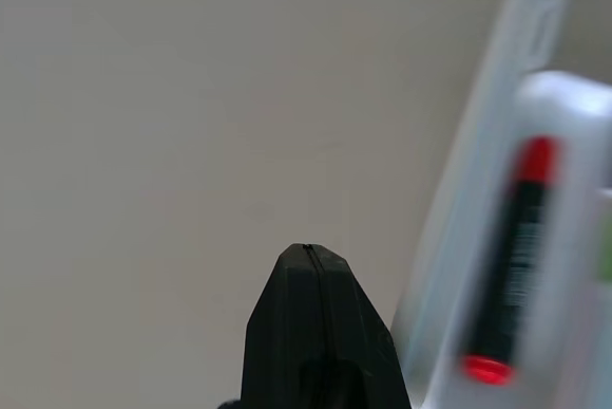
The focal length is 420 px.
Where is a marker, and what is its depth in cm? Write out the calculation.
Location: (504, 293)
Edge pixels: (491, 254), (537, 264)
Size in the image = sqrt((537 - 491)^2 + (264 - 254)^2) = 47 px
Real size: about 1.9 cm
Depth = focal length * real size / size in the image = 420 * 1.9 / 47 = 17.0 cm
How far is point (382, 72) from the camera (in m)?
0.23
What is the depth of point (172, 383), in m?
0.17
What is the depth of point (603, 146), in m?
0.20
